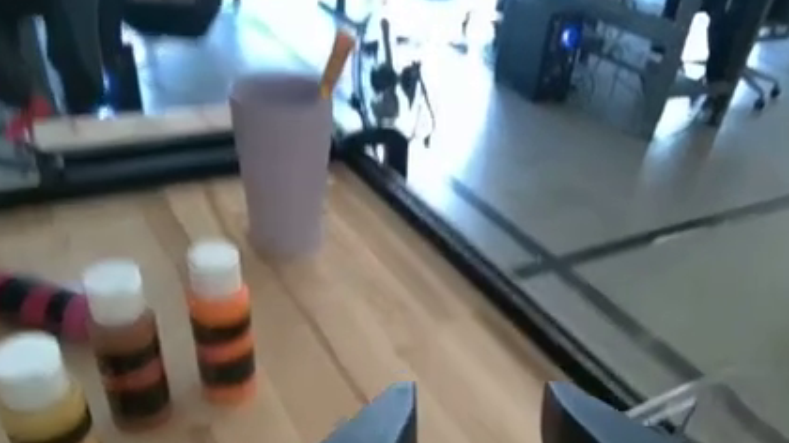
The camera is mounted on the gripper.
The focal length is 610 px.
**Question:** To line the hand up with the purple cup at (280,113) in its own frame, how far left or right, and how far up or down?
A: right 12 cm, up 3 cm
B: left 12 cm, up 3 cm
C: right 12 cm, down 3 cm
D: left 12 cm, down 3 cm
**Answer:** B

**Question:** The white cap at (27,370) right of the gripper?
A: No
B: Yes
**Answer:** A

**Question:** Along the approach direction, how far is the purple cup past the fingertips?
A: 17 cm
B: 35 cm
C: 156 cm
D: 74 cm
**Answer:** B

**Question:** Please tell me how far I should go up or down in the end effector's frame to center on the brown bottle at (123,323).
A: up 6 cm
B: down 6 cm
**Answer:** B

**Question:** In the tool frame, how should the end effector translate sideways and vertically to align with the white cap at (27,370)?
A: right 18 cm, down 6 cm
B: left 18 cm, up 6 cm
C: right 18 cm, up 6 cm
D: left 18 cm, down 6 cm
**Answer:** D

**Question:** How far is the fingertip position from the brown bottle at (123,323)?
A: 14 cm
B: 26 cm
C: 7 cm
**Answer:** B

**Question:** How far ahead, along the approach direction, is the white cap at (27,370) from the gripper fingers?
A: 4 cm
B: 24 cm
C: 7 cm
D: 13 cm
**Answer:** D

